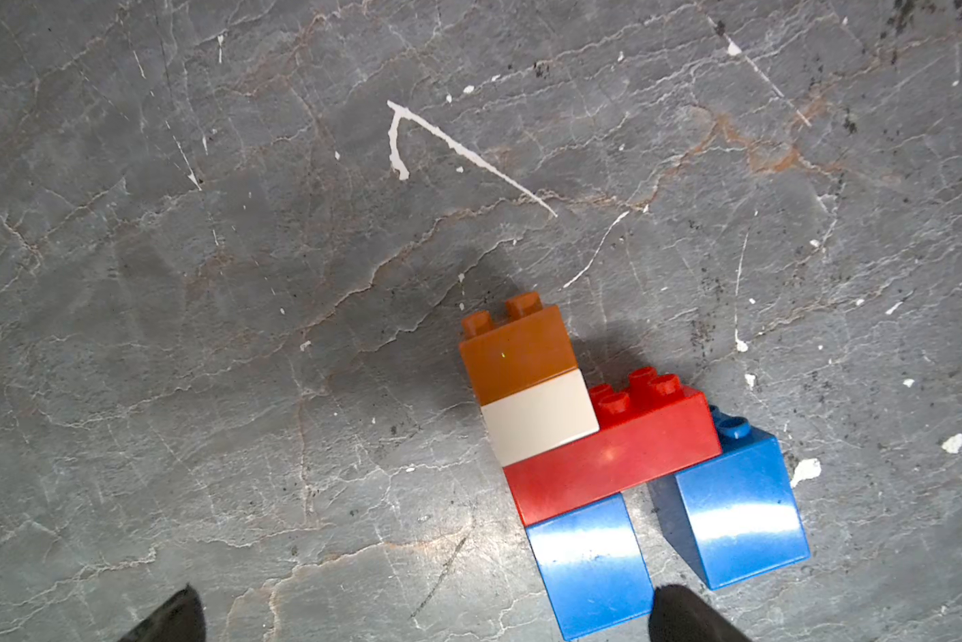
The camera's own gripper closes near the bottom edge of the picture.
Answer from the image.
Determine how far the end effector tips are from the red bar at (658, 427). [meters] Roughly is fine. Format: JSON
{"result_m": 0.08}
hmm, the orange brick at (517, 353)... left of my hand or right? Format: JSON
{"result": "right"}
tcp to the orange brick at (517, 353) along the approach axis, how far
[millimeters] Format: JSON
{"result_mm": 60}
